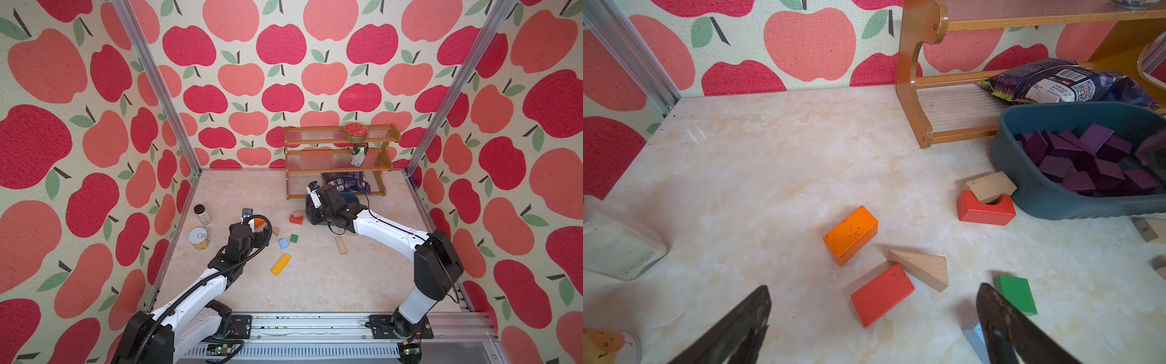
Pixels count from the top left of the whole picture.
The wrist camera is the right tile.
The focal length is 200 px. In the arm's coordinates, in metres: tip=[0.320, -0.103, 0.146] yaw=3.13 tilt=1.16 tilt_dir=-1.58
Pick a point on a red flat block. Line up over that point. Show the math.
Red flat block: at (882, 294)
Where the gripper would land: (869, 325)
Offset right in the image ~ 0.013 m
Offset up in the image ~ 0.024 m
Image right, in the arm's axes = (cos(yaw), sin(yaw)) = (cos(3.13), sin(3.13)) = (-1.000, 0.012)
Image up, in the arm's axes = (-sin(yaw), cos(yaw)) = (-0.012, -1.000)
Move = offset right * image right + offset up * image up = 0.013 * (-1.000, 0.012) + 0.024 * (-0.012, -1.000) = (-0.013, -0.024) m
Target = tip + move = (0.320, -0.103) + (-0.013, -0.024) = (0.307, -0.127) m
Distance to move = sqrt((-0.013)**2 + (-0.024)**2) = 0.027 m
Lined up already (within 0.02 m)? 0.027 >= 0.02, so no
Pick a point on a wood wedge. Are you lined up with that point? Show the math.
Wood wedge: at (922, 268)
Where the gripper would land: (869, 325)
Offset right in the image ~ 0.053 m
Offset up in the image ~ 0.045 m
Image right, in the arm's axes = (cos(yaw), sin(yaw)) = (cos(3.13), sin(3.13)) = (-1.000, 0.012)
Image up, in the arm's axes = (-sin(yaw), cos(yaw)) = (-0.012, -1.000)
Move = offset right * image right + offset up * image up = 0.053 * (-1.000, 0.012) + 0.045 * (-0.012, -1.000) = (-0.054, -0.044) m
Target = tip + move = (0.320, -0.103) + (-0.054, -0.044) = (0.266, -0.147) m
Distance to move = sqrt((-0.054)**2 + (-0.044)**2) = 0.070 m
Lined up (within 0.02 m)? 0.070 >= 0.02, so no
